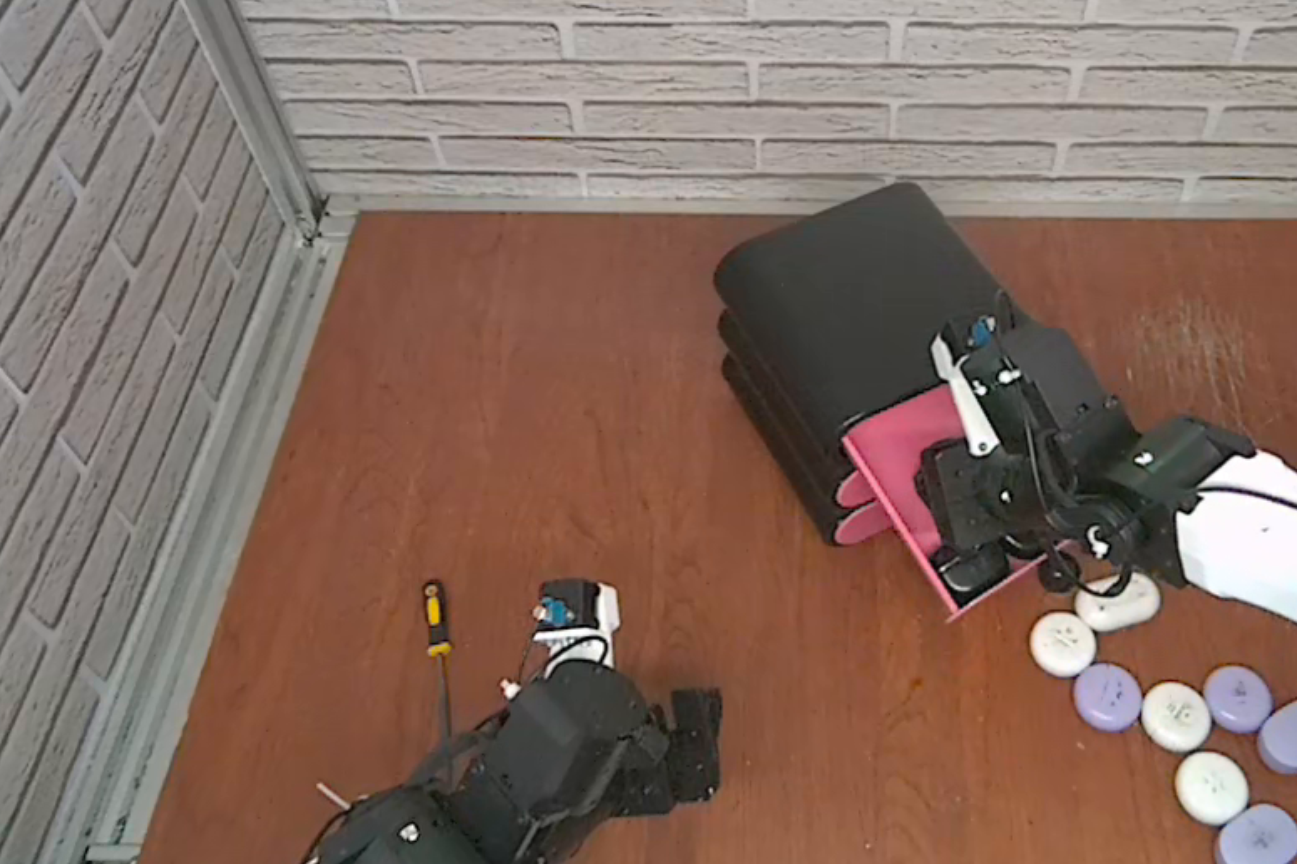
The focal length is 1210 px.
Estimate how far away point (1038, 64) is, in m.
1.14
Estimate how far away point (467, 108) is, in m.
1.18
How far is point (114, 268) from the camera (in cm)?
93.9
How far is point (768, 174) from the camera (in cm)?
124.0
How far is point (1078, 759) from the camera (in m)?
0.88
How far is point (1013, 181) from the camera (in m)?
1.24
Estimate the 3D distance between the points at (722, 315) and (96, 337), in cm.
47.5
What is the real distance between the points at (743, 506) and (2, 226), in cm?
56.8
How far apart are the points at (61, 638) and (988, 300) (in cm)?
73.0
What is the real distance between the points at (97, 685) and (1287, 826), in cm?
88.9
